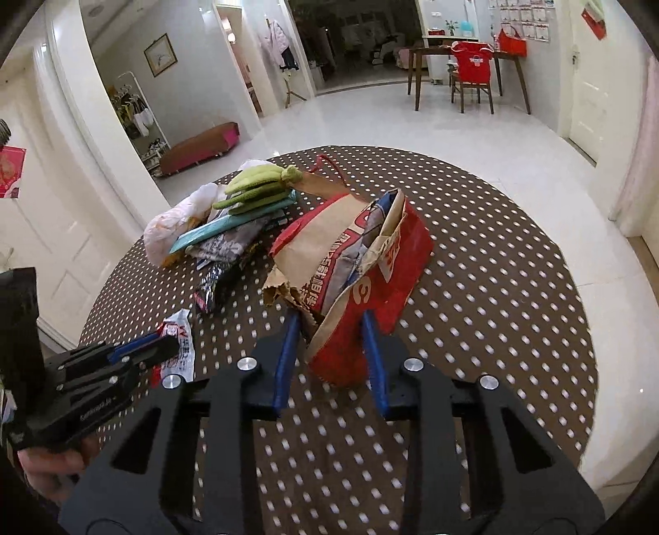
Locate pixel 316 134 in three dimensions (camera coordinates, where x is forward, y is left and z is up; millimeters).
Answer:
(2391, 141, 1229)

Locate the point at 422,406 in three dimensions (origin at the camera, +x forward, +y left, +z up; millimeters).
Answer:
(56, -24, -40)

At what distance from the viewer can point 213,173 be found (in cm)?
246.5

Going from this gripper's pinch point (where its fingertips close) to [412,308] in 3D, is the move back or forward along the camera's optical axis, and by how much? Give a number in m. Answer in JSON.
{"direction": "forward", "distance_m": 0.023}

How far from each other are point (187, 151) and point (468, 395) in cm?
349.7

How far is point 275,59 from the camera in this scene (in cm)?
311.1

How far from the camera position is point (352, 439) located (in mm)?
109

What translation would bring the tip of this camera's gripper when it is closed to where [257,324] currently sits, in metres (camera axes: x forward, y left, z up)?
(0.039, 0.052, -0.012)

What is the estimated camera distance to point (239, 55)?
285.6 centimetres

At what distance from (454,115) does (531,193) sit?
4.626 ft

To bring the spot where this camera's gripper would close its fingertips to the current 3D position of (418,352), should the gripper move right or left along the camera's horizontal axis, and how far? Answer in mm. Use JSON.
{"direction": "right", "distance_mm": 50}

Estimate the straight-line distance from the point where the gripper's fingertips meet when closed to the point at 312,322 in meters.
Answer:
0.022

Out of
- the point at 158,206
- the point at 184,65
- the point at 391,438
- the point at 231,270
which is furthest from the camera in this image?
the point at 184,65

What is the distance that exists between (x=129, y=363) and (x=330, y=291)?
0.137 meters

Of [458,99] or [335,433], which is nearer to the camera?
[335,433]

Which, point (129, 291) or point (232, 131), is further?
point (232, 131)

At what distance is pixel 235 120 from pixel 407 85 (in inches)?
103.67

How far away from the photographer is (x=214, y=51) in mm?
2064

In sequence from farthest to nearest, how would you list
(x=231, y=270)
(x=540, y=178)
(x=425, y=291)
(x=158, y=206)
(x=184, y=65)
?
(x=184, y=65)
(x=158, y=206)
(x=540, y=178)
(x=231, y=270)
(x=425, y=291)

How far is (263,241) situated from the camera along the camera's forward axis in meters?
0.218

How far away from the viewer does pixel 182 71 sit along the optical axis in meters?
2.146

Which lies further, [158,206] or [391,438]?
[158,206]

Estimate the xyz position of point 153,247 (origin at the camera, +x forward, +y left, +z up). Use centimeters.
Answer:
(22.0, 18.5, 0.8)

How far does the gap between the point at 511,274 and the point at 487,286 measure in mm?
23

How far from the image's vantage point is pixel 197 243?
224mm

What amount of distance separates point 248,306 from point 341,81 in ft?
16.656

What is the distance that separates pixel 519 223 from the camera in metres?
0.170
